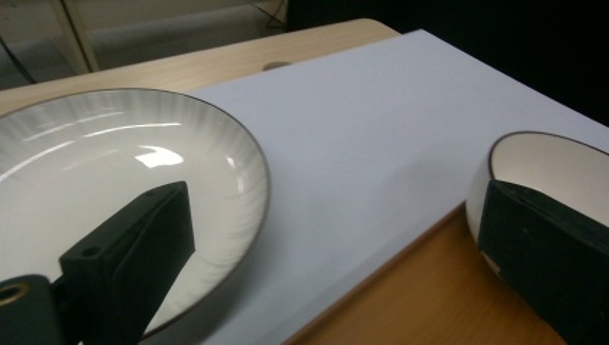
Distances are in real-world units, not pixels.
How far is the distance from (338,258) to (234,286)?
0.065 meters

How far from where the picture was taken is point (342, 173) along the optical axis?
0.806 ft

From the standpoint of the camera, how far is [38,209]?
183 mm

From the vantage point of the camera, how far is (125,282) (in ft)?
0.205

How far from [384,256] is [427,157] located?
4.55 inches

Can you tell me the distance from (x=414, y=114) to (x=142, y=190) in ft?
0.843

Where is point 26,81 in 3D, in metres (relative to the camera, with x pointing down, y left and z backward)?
(-0.366, 1.118, -1.247)

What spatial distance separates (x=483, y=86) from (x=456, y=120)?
0.099 m

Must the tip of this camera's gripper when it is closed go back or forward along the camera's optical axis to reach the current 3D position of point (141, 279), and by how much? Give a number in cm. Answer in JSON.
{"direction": "back", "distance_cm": 4.5}

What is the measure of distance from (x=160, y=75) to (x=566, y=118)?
46.8cm

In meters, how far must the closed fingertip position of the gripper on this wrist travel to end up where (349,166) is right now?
0.143

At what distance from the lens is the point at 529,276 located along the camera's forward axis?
0.075 metres

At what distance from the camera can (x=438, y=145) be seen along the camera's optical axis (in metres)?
0.289

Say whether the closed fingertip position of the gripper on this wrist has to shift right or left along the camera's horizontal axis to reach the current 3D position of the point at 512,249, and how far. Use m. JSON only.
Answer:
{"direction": "right", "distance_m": 0.043}

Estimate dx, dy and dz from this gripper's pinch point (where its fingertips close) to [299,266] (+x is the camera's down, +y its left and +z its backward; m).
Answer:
(0.051, 0.013, -0.076)

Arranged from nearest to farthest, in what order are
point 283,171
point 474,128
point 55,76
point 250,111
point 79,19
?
point 283,171
point 250,111
point 474,128
point 79,19
point 55,76

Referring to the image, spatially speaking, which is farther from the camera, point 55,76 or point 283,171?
point 55,76

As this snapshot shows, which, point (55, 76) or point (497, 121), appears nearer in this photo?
point (497, 121)

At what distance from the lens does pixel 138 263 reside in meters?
0.067

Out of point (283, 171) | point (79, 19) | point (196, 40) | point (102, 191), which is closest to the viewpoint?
point (102, 191)

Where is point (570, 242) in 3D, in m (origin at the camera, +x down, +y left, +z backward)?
(0.015, -0.056, -0.065)

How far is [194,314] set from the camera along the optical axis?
0.161 meters

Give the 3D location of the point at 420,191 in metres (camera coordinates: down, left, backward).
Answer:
(0.016, -0.092, -0.246)

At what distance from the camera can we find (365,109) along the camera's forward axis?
309mm

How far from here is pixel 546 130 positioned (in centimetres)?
33.7

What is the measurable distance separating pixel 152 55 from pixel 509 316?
1.713 meters
